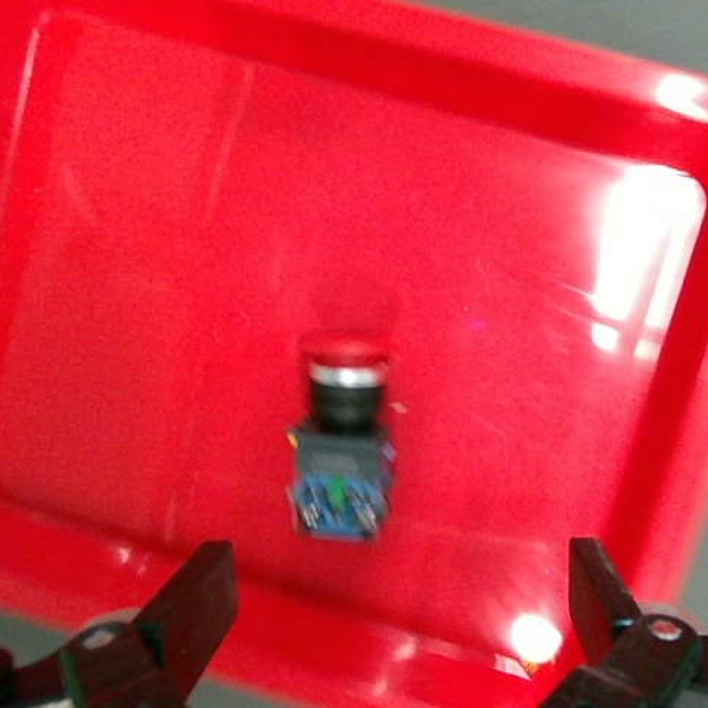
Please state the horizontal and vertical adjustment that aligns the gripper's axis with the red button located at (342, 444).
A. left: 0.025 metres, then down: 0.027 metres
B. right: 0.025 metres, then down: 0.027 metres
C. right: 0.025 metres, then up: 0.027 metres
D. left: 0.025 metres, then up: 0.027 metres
D

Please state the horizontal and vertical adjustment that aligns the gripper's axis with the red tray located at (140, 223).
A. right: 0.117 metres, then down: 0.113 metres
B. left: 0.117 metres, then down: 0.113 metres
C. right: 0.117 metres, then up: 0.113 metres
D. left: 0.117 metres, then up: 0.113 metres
D

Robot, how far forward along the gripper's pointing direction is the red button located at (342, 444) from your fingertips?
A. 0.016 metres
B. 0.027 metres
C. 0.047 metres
C

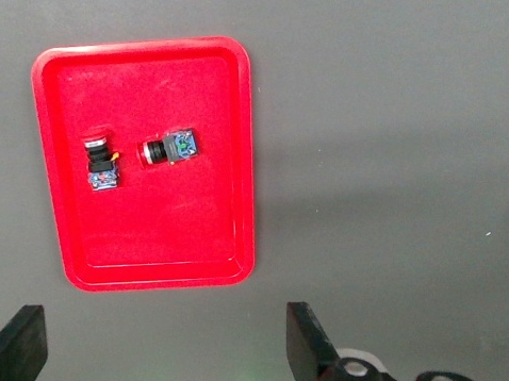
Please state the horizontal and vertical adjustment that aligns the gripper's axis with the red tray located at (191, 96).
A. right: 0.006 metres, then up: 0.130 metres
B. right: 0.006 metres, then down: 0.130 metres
A

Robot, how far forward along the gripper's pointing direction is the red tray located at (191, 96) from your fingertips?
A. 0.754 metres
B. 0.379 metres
B

